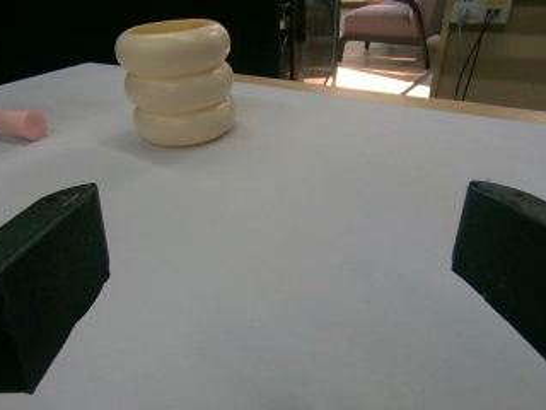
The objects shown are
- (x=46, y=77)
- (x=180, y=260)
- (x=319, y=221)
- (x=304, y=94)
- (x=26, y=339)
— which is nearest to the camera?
(x=26, y=339)

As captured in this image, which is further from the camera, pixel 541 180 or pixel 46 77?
pixel 46 77

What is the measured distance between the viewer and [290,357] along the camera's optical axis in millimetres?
160

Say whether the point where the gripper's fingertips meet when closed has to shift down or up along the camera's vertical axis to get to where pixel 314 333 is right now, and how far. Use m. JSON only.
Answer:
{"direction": "down", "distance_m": 0.052}

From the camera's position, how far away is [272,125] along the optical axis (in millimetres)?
386

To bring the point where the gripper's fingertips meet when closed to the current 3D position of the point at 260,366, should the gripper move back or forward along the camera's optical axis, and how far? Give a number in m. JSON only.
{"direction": "forward", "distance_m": 0.045}

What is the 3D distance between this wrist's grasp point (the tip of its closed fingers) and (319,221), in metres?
0.133

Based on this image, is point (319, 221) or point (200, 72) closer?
point (319, 221)

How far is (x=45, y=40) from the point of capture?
114.2cm

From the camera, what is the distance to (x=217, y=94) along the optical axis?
1.095ft

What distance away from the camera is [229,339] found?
170 millimetres

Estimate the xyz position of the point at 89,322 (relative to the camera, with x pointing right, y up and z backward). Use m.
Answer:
(-0.092, -0.058, -0.180)

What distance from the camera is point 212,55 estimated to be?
0.315 meters

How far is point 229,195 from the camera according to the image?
0.901ft

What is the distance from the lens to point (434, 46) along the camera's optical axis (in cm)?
318.4

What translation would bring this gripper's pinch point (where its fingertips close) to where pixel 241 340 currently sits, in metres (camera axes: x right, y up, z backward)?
(-0.017, -0.055, -0.056)

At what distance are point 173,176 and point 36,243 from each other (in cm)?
24.4

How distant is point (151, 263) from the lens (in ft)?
0.703

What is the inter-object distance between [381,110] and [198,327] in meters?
0.320

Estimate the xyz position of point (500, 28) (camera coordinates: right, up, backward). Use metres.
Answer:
(0.743, 0.578, -1.245)

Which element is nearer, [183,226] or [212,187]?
[183,226]

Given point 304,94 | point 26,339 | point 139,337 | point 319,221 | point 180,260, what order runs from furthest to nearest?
point 304,94 > point 319,221 > point 180,260 > point 139,337 > point 26,339

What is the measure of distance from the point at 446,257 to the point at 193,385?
0.483 ft

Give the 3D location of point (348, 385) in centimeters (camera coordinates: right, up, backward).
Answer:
(3.0, -7.2, -14.9)

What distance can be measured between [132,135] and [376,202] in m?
0.260

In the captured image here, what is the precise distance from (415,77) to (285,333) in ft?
10.296

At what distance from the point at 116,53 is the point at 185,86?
7.2 centimetres
